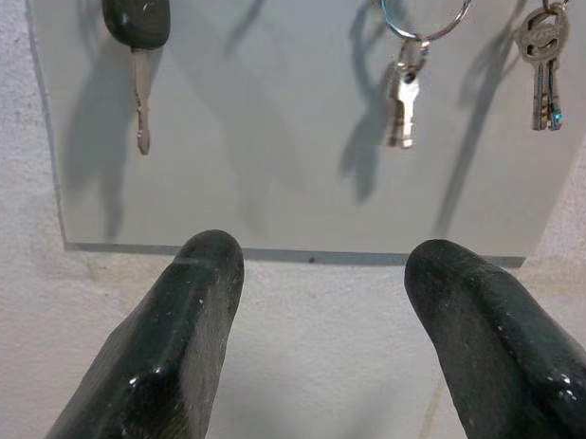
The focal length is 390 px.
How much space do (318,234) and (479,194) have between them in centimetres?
10.5

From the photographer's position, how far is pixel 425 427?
1.161ft

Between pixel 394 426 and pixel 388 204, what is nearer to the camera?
pixel 388 204

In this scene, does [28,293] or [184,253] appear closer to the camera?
[184,253]

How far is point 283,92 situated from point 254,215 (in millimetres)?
73

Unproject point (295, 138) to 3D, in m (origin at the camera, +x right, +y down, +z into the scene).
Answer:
(0.001, -0.044, 0.215)

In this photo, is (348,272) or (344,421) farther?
(344,421)

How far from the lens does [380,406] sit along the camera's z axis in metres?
0.33

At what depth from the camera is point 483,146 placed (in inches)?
9.01

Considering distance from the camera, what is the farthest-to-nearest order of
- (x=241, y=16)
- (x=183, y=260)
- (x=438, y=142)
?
(x=438, y=142) → (x=241, y=16) → (x=183, y=260)

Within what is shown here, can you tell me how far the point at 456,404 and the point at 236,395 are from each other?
10.24 inches

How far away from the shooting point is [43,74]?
189 mm

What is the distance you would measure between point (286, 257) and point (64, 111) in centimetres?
14.7

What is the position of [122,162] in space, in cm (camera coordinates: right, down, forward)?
(-9.1, -3.1, 21.0)

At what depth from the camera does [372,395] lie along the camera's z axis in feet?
1.07

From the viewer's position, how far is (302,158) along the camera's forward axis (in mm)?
220

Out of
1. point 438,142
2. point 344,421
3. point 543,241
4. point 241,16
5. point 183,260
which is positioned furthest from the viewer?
point 344,421

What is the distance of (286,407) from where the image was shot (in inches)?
12.55

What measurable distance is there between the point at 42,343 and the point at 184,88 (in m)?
0.20

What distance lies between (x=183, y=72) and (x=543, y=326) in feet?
0.61

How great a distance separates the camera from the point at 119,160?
0.21m

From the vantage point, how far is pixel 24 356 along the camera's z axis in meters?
0.27

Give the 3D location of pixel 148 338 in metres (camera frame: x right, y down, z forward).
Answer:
(-0.023, 0.019, 0.061)
